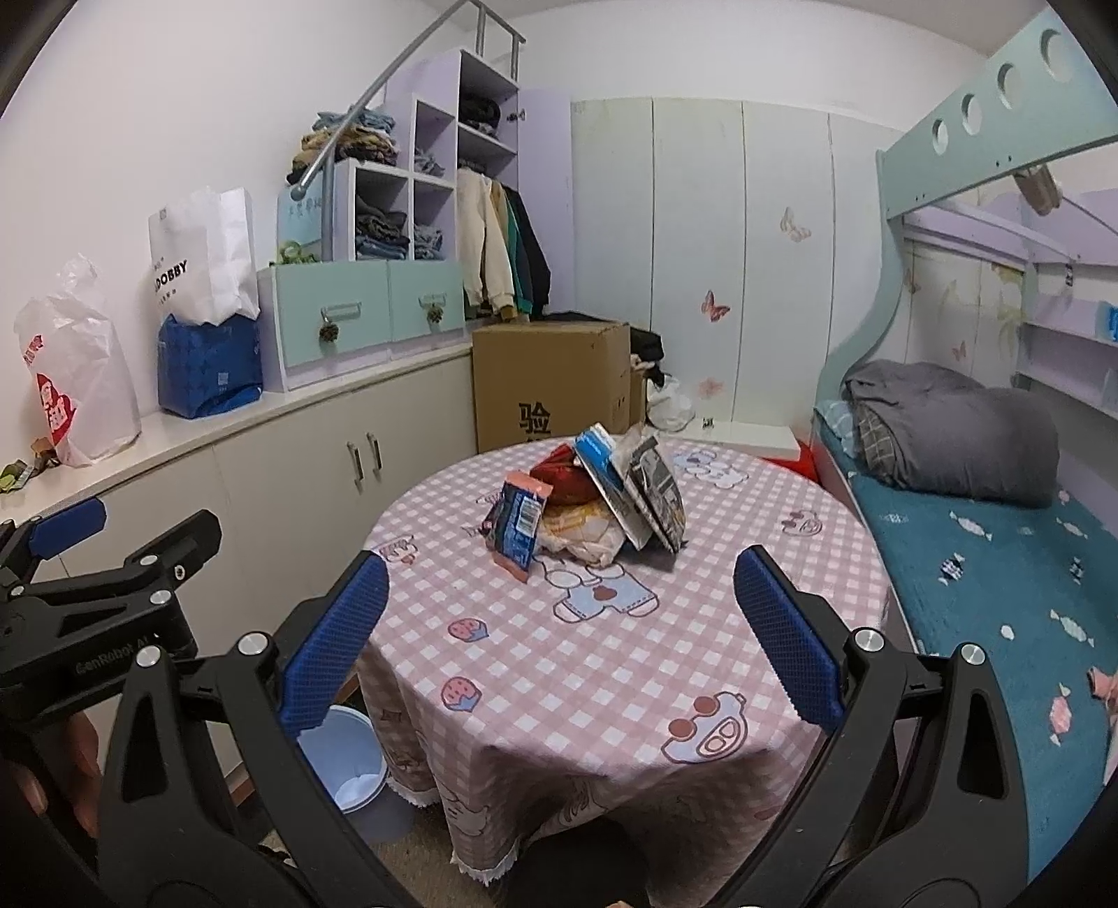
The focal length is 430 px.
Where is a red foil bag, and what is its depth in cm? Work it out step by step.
Pixel: (563, 476)
Edges: (547, 455), (581, 505)
Size in pixels = √((581 - 547)² + (505 - 455)²) = 60 px
Real size ≈ 5.6 cm
Distance from the camera = focal length · real size / size in pixels = 430 · 5.6 / 60 = 40.1 cm
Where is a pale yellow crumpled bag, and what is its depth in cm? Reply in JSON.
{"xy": [587, 535], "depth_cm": 38.2}
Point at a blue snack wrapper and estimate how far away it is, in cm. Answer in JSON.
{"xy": [521, 528], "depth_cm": 36.8}
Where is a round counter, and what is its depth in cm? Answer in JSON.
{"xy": [629, 664], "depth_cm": 27.2}
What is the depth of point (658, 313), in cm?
178.9
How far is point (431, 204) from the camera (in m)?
1.343
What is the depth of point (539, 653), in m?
0.285
